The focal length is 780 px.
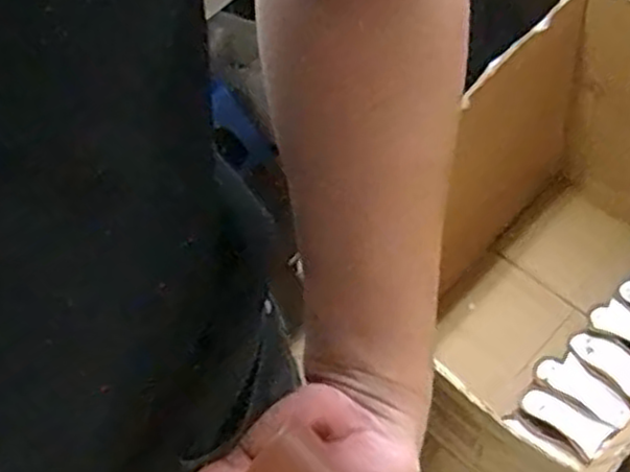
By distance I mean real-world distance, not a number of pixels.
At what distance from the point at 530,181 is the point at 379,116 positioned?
3.582 ft

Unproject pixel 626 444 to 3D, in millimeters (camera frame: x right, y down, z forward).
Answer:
(344, 231, 803)

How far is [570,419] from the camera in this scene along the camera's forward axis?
1245mm

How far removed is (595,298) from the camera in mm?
1351

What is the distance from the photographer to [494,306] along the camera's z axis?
4.856 ft

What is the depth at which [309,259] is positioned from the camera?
1.402 feet

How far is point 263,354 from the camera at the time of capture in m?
0.492

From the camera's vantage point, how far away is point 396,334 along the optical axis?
40.8cm

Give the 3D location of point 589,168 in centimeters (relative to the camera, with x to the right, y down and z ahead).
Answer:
(48.5, -12.1, 133.5)

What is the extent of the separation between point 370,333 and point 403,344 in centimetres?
1.9

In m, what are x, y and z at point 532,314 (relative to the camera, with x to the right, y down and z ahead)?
(0.407, 0.147, 1.415)

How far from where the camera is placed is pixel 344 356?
41.1 cm

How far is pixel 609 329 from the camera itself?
131.4 centimetres

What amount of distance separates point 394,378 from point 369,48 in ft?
0.553

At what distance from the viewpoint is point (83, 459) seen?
0.457m

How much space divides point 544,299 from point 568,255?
95 mm

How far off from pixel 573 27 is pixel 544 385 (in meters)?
0.591
